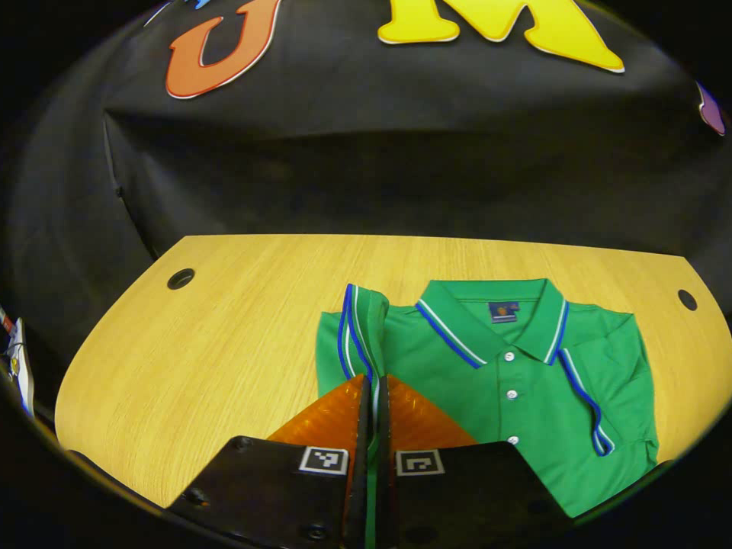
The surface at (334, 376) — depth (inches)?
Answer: 7.5 inches
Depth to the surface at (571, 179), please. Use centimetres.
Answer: 25.4 centimetres
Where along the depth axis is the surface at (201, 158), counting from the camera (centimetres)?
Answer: 34.0 centimetres
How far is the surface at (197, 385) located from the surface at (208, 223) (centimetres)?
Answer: 41.1 centimetres
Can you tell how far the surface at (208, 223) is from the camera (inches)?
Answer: 18.2 inches
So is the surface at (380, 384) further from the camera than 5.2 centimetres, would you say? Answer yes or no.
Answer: yes
